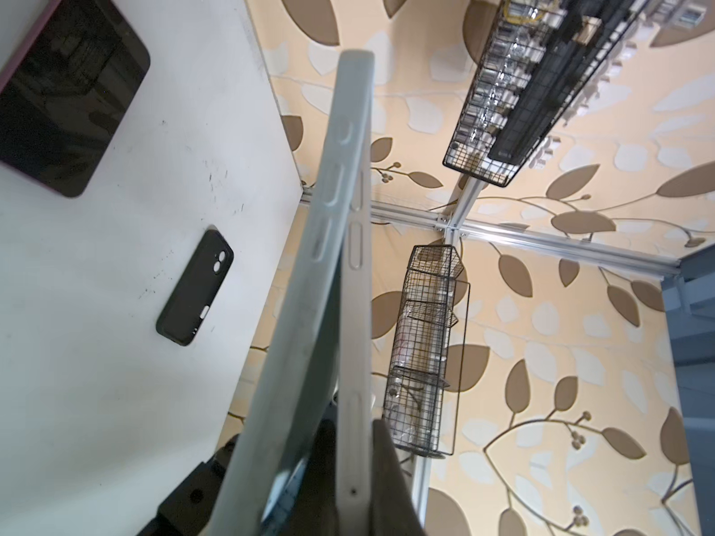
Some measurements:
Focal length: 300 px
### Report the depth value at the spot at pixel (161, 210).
~337 mm

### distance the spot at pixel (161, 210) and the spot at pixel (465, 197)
~583 mm

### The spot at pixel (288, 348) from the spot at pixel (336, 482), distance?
~28 mm

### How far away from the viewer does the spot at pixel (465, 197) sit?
~675 mm

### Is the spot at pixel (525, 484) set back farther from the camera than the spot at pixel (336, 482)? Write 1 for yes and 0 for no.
1

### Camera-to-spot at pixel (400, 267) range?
~784 mm

